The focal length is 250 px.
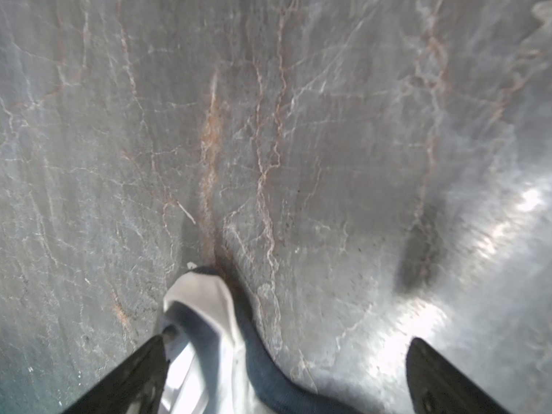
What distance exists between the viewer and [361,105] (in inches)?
3.60

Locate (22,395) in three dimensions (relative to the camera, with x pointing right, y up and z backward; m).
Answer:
(-0.354, -0.248, -0.362)

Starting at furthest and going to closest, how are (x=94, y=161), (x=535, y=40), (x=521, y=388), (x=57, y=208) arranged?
(x=57, y=208) → (x=94, y=161) → (x=521, y=388) → (x=535, y=40)

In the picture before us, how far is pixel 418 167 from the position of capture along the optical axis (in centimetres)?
9.0

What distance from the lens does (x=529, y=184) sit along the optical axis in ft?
0.257

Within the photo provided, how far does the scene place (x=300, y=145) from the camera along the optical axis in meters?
0.105

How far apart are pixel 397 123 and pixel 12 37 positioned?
0.718 feet

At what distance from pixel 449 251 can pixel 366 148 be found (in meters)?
0.051

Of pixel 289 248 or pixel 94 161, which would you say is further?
pixel 94 161

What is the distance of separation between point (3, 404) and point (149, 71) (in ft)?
1.966

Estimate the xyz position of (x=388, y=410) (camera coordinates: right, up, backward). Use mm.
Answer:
(61, -102, -128)

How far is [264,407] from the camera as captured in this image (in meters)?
0.150

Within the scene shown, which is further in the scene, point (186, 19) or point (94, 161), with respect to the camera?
point (94, 161)

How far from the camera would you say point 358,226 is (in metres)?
0.105

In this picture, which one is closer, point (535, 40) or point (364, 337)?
point (535, 40)

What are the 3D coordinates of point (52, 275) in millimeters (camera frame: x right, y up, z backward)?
(-192, -55, -222)

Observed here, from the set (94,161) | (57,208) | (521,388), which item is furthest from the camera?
(57,208)

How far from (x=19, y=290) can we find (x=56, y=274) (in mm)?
82

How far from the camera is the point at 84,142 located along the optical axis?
156mm

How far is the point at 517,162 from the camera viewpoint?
0.256 ft

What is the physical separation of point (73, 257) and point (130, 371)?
0.168 meters

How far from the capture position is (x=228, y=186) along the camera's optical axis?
0.412ft

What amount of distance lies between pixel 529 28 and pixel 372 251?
8.4 centimetres
